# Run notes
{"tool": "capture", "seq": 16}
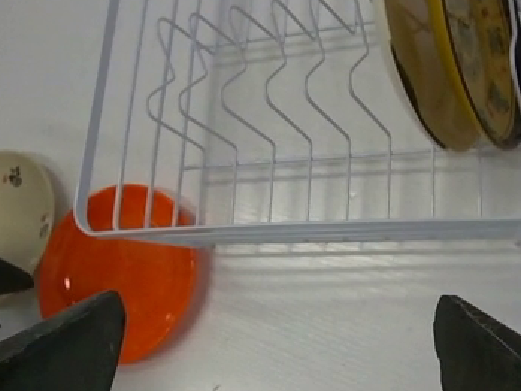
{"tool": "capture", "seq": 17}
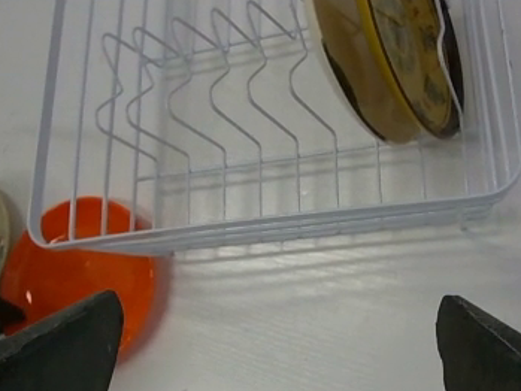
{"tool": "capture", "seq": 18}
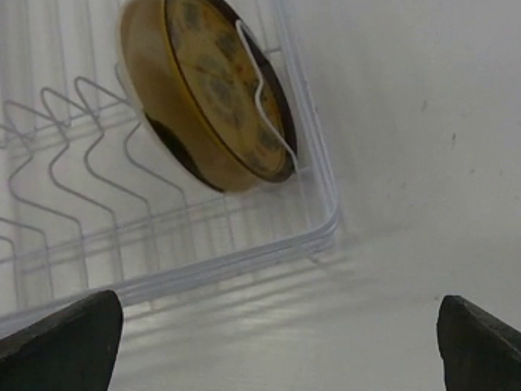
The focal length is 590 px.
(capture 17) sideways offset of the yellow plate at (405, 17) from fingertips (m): right 0.070
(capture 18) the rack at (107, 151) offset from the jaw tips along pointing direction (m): 0.292
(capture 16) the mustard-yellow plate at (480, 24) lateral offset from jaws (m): right 0.111
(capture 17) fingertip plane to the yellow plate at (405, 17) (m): 0.258
